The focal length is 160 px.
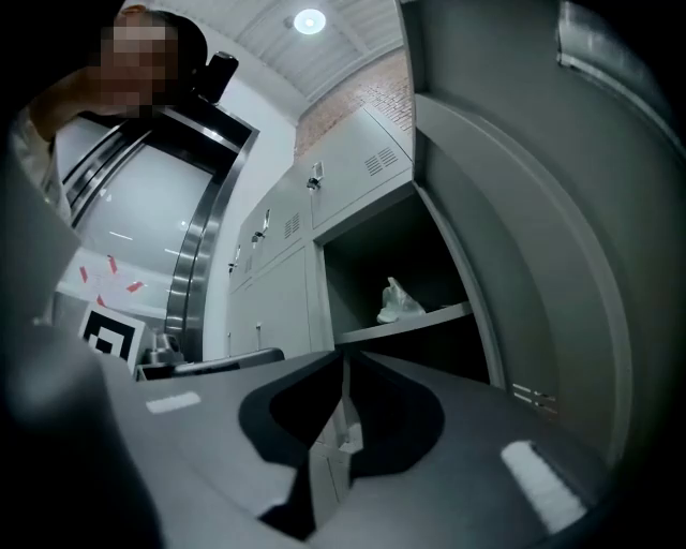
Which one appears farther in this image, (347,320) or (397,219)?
(347,320)

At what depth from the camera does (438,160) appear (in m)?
0.157

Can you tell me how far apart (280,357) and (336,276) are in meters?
0.243

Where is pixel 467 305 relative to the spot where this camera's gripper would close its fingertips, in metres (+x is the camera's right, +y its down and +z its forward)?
(0.183, -0.007, 0.090)

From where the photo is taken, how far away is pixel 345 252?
0.397 m

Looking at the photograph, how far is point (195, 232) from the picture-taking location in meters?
0.805

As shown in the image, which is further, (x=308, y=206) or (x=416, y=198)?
(x=308, y=206)

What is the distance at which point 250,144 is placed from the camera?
44.84 inches

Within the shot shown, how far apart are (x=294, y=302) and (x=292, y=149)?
2.384 meters

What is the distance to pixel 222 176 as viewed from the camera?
3.385 feet

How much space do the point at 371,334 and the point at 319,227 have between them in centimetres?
24.8

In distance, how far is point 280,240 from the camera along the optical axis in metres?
0.460

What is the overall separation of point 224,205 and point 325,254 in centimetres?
89.6

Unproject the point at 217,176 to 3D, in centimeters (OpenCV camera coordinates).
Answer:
(-104.3, -79.3, 100.4)

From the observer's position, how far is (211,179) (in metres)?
0.974

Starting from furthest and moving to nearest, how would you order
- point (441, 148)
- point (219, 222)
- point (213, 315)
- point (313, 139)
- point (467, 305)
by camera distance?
point (313, 139)
point (219, 222)
point (213, 315)
point (467, 305)
point (441, 148)

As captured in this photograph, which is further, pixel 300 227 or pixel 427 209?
pixel 300 227

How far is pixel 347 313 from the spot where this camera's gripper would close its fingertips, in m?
0.261

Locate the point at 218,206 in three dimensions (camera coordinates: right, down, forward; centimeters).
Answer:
(-74.9, -39.6, 77.7)

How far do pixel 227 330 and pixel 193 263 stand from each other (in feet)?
1.627

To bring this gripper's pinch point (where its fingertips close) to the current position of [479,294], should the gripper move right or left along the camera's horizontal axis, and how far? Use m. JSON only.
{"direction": "right", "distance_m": 0.160}

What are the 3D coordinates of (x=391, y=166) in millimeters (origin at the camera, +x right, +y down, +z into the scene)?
(91, -206, 274)

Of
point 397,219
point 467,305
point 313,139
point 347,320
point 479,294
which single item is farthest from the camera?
point 313,139

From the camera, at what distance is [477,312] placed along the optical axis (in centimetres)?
14.9

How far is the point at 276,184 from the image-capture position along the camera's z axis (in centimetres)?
64.4

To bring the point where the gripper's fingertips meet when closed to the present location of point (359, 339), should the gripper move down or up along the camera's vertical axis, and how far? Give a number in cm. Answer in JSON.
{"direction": "down", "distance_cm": 6.9}

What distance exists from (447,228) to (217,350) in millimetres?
890
